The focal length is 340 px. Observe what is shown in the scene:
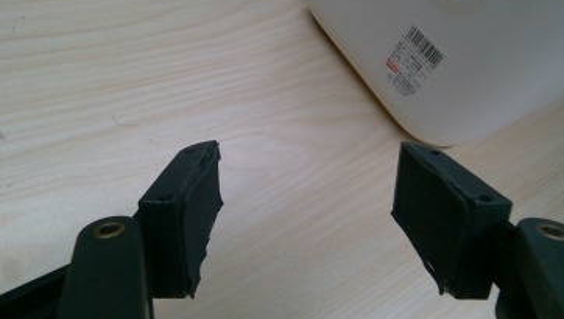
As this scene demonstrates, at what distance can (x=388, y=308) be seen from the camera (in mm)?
166

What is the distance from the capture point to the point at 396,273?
0.18m

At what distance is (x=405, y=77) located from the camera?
193 millimetres

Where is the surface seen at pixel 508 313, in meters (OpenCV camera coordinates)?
(0.045, 0.031, 0.068)

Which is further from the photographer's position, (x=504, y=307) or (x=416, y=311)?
(x=416, y=311)

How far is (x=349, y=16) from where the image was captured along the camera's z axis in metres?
0.21

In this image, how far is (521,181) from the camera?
22.9cm

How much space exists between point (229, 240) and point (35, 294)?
106 millimetres

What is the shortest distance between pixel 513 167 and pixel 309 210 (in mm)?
156

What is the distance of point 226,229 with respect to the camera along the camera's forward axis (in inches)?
6.59

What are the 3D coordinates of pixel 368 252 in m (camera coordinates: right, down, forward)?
(0.045, 0.049, 0.178)

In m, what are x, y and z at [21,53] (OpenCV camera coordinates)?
(-0.150, -0.061, 0.191)

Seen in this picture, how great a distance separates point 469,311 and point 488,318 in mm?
10

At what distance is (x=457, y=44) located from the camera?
0.527 feet

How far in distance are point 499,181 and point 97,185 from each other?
24.2 cm

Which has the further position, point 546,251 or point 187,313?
point 187,313

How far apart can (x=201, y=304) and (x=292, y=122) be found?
0.11 m

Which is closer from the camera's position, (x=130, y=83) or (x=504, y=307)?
(x=504, y=307)

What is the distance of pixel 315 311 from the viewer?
0.16 metres

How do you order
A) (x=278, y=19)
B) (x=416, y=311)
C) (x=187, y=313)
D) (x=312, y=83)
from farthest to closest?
(x=278, y=19) → (x=312, y=83) → (x=416, y=311) → (x=187, y=313)

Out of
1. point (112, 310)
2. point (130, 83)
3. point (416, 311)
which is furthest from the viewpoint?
point (130, 83)

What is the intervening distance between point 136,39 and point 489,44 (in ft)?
0.66

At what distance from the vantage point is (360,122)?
0.728 ft
